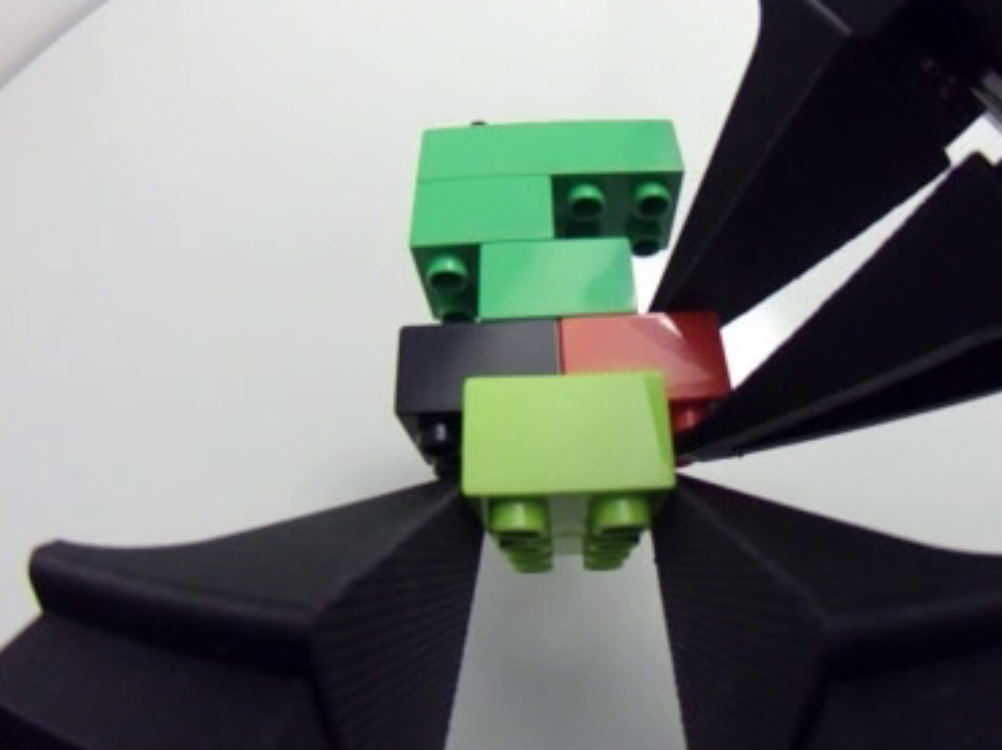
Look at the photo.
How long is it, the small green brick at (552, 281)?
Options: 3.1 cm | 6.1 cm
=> 3.1 cm
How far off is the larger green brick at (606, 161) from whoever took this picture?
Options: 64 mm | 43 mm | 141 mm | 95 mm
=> 141 mm
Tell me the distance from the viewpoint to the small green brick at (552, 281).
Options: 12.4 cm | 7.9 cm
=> 12.4 cm
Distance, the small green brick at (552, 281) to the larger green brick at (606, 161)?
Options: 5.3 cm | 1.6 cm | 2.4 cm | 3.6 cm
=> 3.6 cm
